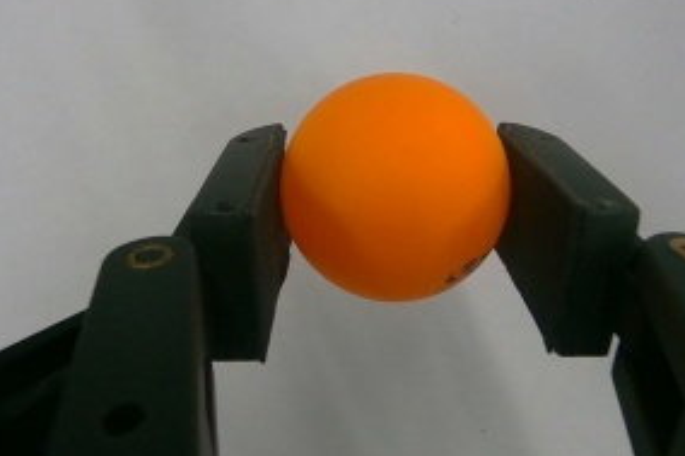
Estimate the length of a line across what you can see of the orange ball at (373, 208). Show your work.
Actual size ~ 4.2 cm
Edge pixels: (315, 267), (475, 106)
Size in the image = sqrt((475 - 315)**2 + (267 - 106)**2) = 227 px
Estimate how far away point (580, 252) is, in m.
0.08
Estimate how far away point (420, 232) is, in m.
0.09
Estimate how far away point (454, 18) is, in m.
0.19
